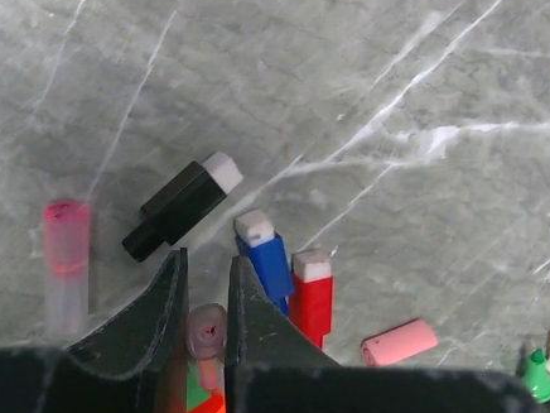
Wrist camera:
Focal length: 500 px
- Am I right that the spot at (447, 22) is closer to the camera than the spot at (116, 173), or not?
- No
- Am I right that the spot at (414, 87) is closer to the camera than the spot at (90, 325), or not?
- No
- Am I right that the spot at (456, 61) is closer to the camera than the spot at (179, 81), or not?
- No
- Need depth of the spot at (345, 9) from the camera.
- 16.1 cm
